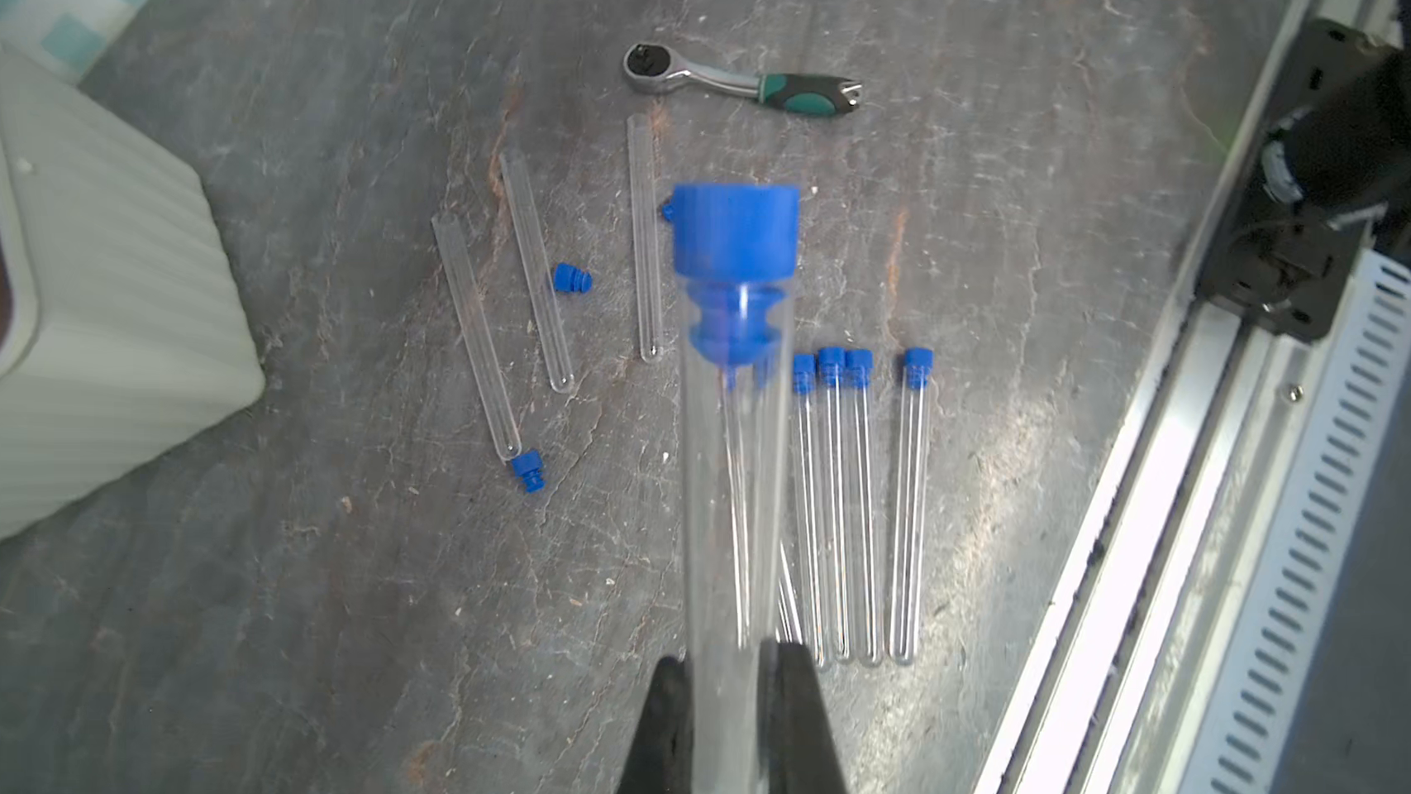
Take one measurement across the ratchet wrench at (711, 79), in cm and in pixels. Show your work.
Actual size ≈ 15.1 cm
Opposite edges: (623, 63), (856, 105)
Size in the image = √((856 - 623)² + (105 - 63)²) = 237 px
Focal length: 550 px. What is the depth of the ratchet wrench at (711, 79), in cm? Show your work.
Distance = focal length × actual size / size in the image = 550 × 15.1 / 237 = 35.0 cm
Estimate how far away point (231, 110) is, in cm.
37.7
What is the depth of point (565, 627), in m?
0.31
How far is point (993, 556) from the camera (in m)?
0.31
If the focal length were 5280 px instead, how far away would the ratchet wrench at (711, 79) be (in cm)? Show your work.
Distance = focal length × actual size / size in the image = 5280 × 15.1 / 237 = 336.4 cm
